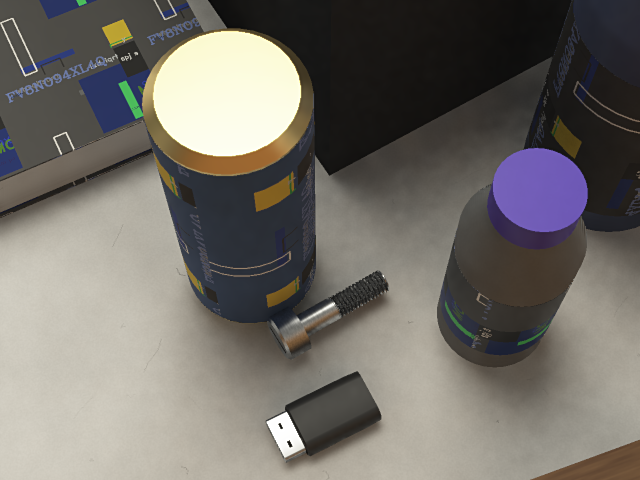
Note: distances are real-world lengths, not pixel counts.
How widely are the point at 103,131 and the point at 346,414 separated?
15.3 centimetres

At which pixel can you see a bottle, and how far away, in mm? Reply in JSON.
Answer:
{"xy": [514, 258], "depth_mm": 359}

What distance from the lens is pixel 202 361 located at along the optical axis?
0.439 m

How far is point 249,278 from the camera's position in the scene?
39.9 centimetres

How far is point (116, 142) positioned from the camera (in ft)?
1.519

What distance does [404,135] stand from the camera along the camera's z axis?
0.483m

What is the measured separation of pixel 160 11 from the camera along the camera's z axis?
1.567ft

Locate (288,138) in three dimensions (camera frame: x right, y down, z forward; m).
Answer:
(-0.009, -0.031, 0.330)

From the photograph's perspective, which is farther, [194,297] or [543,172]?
[194,297]

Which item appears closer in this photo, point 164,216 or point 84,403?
point 84,403

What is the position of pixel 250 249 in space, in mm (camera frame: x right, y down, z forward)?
(-24, 3, 377)

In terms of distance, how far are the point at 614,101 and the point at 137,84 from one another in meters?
0.197

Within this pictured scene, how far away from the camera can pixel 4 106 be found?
18.01 inches

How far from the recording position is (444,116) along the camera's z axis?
0.487 metres

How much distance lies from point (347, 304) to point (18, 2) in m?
0.198

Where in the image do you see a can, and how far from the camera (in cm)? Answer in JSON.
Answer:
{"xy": [237, 168], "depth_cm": 32.7}

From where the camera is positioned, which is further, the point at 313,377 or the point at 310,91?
the point at 313,377

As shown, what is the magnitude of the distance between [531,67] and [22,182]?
0.230 meters

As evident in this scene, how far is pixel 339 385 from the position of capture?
423 mm
